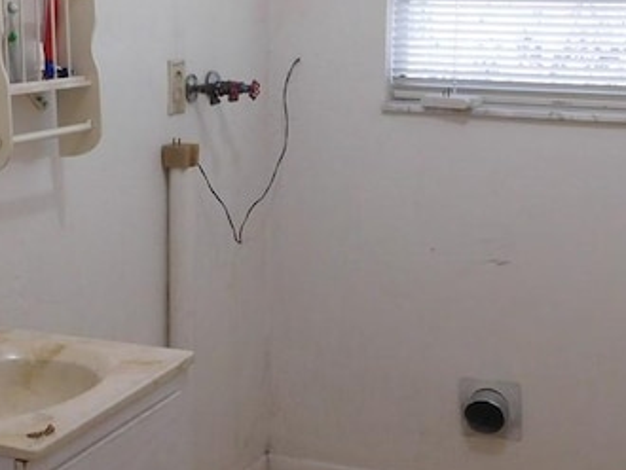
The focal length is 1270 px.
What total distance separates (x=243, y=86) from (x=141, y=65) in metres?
0.38

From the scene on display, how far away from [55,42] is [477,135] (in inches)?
50.4

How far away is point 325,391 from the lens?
355cm

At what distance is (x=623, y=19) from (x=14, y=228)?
1604 mm

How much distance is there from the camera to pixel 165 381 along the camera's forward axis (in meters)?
2.03

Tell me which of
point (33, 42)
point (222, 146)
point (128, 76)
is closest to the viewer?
point (33, 42)

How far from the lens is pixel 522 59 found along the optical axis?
3.23 m

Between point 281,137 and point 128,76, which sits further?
point 281,137

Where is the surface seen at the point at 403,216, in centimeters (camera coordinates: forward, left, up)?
(336, -24, 5)

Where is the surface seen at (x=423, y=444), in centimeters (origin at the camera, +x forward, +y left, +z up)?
(348, -30, -56)

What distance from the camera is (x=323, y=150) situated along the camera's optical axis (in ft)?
11.2

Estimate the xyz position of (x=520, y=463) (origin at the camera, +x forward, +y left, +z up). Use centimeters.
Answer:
(340, -54, -60)

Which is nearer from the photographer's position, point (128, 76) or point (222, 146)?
point (128, 76)

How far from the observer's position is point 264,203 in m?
3.45

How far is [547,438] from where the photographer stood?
3.37m

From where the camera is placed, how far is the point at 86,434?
1823 millimetres

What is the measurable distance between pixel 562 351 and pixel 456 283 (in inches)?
12.4

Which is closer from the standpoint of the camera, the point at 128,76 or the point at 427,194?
the point at 128,76

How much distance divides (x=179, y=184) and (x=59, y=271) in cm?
47

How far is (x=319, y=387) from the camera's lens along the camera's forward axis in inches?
140

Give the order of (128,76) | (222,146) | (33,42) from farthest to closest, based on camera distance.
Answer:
(222,146)
(128,76)
(33,42)

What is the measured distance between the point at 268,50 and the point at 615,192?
0.97 metres

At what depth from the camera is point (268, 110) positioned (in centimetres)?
342
